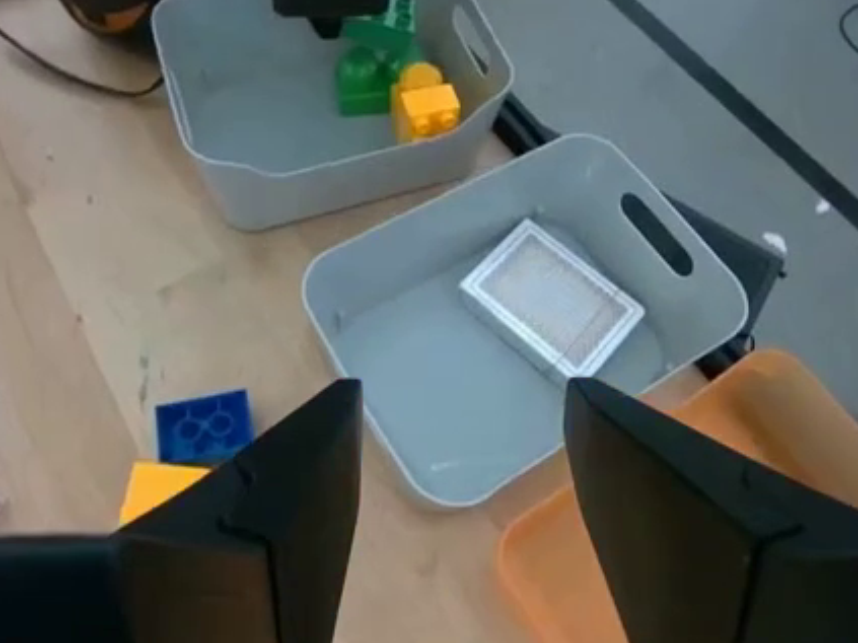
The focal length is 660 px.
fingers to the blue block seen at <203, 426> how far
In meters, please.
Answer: Approx. 0.262 meters.
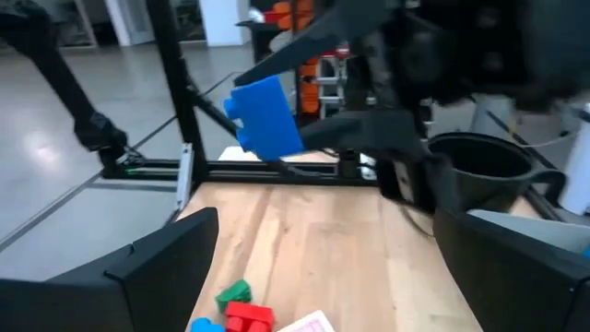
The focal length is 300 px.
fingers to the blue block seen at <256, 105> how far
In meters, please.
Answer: Approx. 0.051 meters.
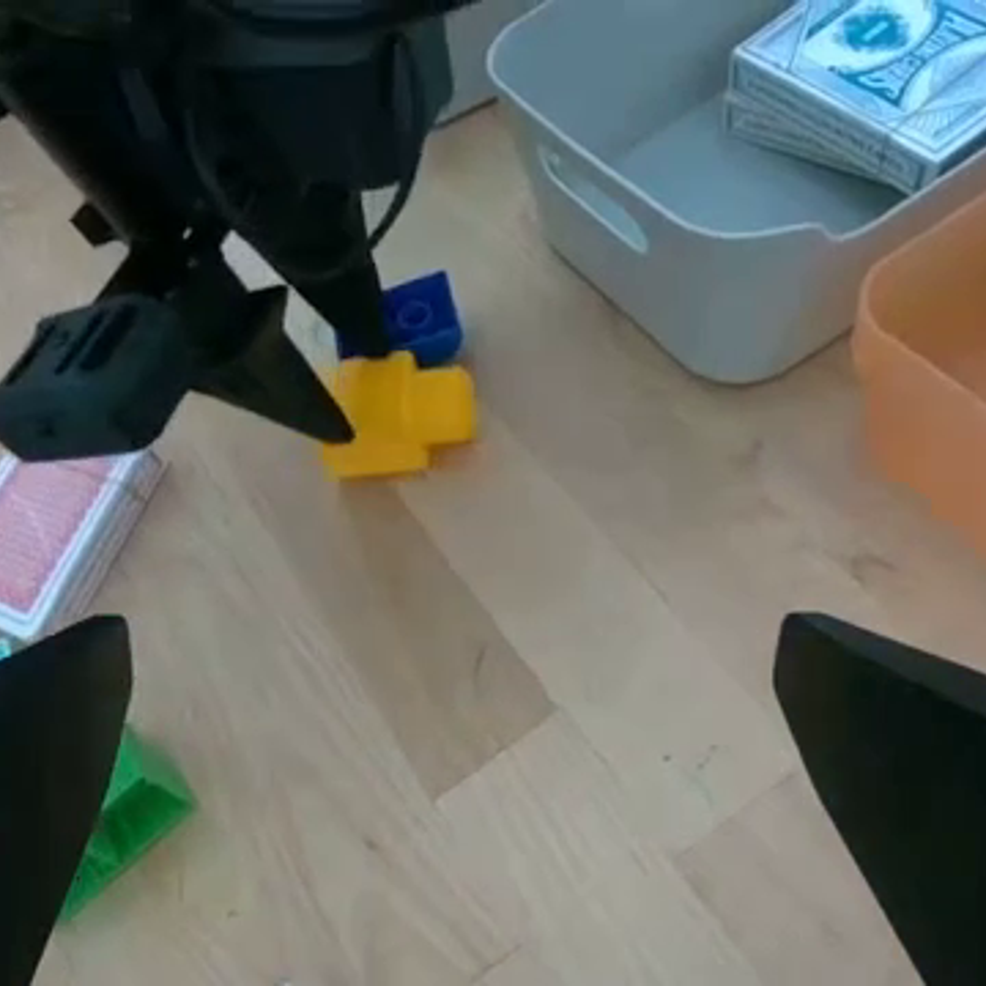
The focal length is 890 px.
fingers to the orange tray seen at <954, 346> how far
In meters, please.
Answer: Approx. 0.252 meters.
